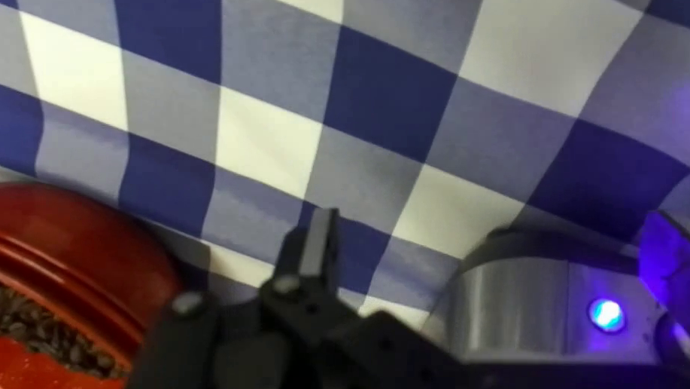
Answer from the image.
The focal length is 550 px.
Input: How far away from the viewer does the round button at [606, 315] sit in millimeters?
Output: 167 mm
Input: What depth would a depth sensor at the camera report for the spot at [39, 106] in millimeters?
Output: 249 mm
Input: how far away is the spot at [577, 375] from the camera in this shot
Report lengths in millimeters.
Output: 92 mm
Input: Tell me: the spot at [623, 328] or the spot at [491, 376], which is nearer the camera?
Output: the spot at [491, 376]
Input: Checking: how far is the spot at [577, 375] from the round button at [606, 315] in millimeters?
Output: 86 mm
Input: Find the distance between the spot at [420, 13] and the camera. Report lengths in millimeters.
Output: 161 mm
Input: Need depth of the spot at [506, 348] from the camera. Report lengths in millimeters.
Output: 171 mm
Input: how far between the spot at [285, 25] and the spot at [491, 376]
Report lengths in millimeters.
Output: 134 mm
